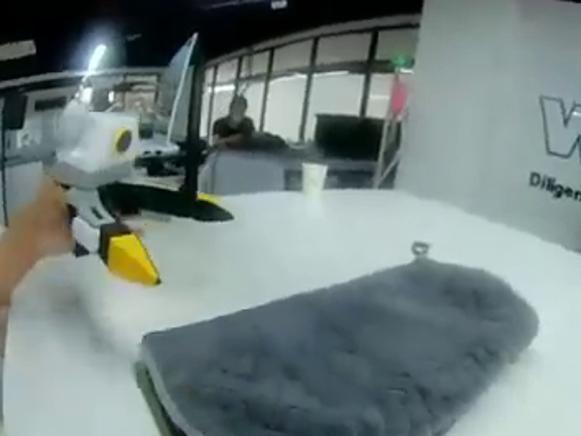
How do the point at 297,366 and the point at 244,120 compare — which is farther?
the point at 244,120

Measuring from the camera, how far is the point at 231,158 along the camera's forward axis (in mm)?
2765

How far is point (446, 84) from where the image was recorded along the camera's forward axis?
101.13 inches

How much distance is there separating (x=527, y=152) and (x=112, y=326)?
9.202 ft

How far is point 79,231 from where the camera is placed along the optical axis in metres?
0.25

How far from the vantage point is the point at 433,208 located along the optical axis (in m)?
1.01

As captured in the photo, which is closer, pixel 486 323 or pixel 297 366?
pixel 297 366

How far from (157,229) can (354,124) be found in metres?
3.69

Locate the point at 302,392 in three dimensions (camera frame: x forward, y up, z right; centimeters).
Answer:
(18.8, -10.3, 0.5)

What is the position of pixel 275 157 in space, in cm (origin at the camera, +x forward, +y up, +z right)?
(250.2, 44.4, -11.3)

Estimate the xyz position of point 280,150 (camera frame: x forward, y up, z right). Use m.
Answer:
(2.661, 0.524, -0.084)

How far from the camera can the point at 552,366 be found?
0.816 ft

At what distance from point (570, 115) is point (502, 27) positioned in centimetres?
92.1

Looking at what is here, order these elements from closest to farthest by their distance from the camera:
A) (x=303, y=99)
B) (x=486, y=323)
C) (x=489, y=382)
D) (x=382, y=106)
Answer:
(x=489, y=382) → (x=486, y=323) → (x=382, y=106) → (x=303, y=99)

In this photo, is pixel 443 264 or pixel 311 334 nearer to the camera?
pixel 311 334

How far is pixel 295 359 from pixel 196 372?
0.07 meters

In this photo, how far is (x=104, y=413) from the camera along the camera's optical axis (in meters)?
0.18

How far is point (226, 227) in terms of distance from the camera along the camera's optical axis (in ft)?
2.00

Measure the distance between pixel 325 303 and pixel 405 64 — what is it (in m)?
3.90

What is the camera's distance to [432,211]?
0.96 m

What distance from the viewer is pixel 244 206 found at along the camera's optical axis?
78.0 cm

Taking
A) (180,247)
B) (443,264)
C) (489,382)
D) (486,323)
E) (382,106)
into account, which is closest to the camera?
(489,382)

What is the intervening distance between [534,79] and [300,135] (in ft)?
10.63
